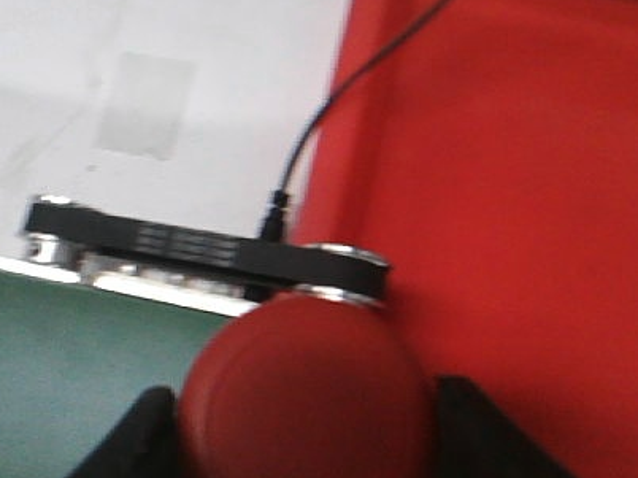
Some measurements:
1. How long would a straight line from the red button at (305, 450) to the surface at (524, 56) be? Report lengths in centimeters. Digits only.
24.2
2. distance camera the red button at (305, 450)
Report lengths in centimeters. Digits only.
10.5
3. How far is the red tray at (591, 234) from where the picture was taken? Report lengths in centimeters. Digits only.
29.6
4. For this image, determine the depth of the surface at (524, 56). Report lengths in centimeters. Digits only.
31.0
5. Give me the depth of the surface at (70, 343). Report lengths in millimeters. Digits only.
212
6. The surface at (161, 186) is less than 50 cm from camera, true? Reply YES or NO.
YES.
